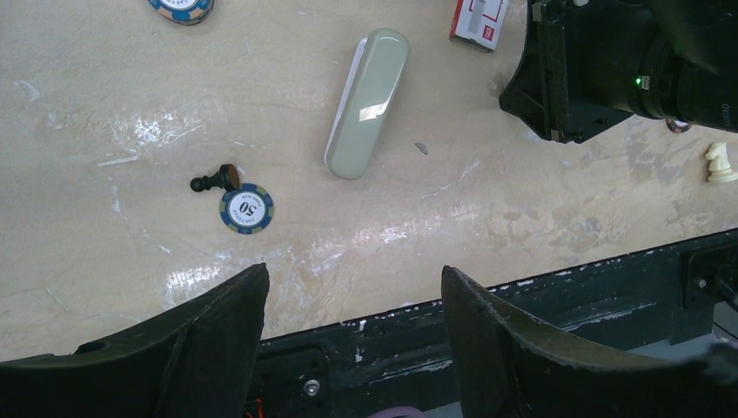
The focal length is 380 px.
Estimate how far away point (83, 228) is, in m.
0.263
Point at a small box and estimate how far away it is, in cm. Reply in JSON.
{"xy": [483, 25], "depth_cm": 29.7}
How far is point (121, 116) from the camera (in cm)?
25.6
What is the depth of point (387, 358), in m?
0.344
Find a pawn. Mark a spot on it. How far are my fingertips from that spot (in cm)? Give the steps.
Where the fingertips would meet: pixel (354, 273), depth ≈ 14.8 cm
Pawn: pixel (224, 180), depth ≈ 26.3 cm
Ahead = object depth − fingertip depth = 26.3 − 14.8 = 11.5 cm
Right of the fingertips ≈ -9.8 cm
Down from the fingertips ≈ -4.7 cm
Distance = √(ahead² + right² + down²) = √(11.5² + (-9.8)² + (-4.7)²) = 15.8 cm
